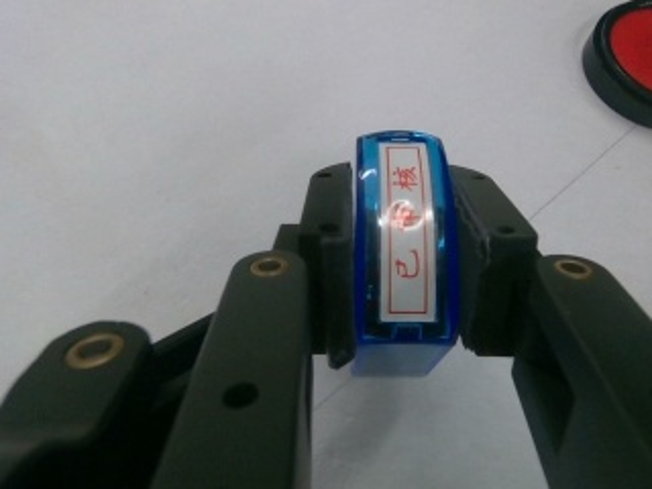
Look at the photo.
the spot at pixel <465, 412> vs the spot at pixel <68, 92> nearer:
the spot at pixel <465, 412>
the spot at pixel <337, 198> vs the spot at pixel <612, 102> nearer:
the spot at pixel <337, 198>
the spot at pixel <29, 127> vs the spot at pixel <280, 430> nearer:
the spot at pixel <280, 430>
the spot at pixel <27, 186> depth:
6.9 in
